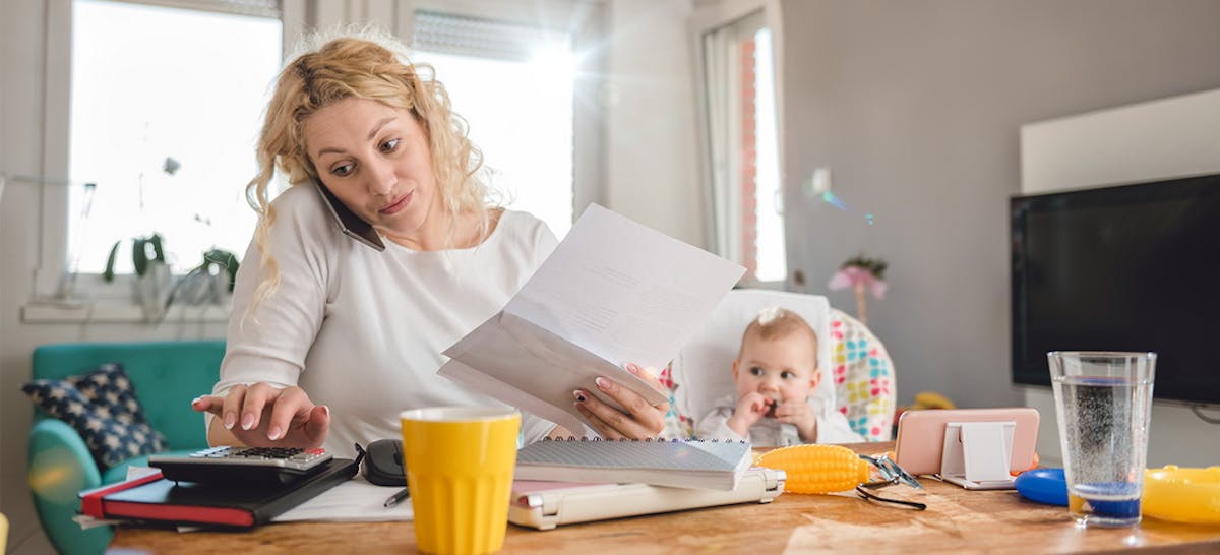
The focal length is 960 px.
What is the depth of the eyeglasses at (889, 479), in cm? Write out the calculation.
Endpoints: (856, 491), (926, 504)
Actual span ≈ 7.4 cm
Span in the image = √((926 − 856)² + (504 − 491)²) = 71 px
Distance = focal length × actual span / span in the image = 960 × 7.4 / 71 = 100.1 cm
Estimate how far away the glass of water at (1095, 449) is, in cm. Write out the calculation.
Endpoints: (1101, 351), (1101, 526)
Actual span ≈ 14.5 cm
Span in the image = 526 − 351 = 175 px
Distance = focal length × actual span / span in the image = 960 × 14.5 / 175 = 79.5 cm
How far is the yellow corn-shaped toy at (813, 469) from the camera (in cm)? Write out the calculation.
Endpoints: (755, 465), (870, 465)
Actual span ≈ 11.3 cm
Span in the image = 870 − 755 = 115 px
Distance = focal length × actual span / span in the image = 960 × 11.3 / 115 = 94.3 cm
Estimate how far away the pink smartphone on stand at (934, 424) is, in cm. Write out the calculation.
Endpoints: (895, 442), (1037, 440)
Actual span ≈ 15.7 cm
Span in the image = √((1037 − 895)² + (442 − 440)²) = 142 px
Distance = focal length × actual span / span in the image = 960 × 15.7 / 142 = 106.1 cm
